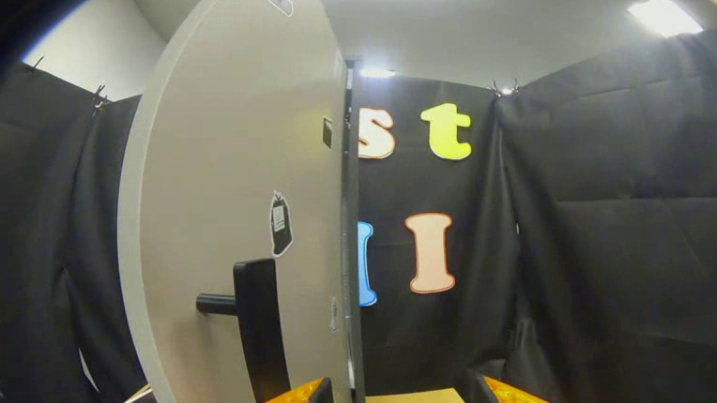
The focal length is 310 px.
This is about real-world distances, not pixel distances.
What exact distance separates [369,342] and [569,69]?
3.659 ft

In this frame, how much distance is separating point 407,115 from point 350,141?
0.635 m

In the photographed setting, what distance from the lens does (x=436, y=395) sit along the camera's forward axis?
64.1 cm

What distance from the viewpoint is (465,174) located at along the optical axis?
92.9 cm

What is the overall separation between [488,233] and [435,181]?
9.67 inches

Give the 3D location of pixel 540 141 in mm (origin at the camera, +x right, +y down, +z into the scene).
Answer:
(518, -227, 769)

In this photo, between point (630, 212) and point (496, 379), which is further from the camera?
point (496, 379)

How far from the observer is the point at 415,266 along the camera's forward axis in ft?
2.801

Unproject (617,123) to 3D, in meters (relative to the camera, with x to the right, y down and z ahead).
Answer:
(0.601, -0.260, 0.518)

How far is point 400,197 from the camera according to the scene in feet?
2.952

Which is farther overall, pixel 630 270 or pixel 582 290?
pixel 582 290

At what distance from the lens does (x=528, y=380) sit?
59.4cm

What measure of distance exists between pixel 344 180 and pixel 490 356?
0.765 metres

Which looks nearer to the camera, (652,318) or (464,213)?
(652,318)

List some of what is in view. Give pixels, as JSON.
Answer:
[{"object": "door", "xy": [237, 221]}]

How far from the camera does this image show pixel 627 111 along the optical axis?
488 mm

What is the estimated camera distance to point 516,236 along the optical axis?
2.682ft

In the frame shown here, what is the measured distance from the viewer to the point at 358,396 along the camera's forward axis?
34.2cm
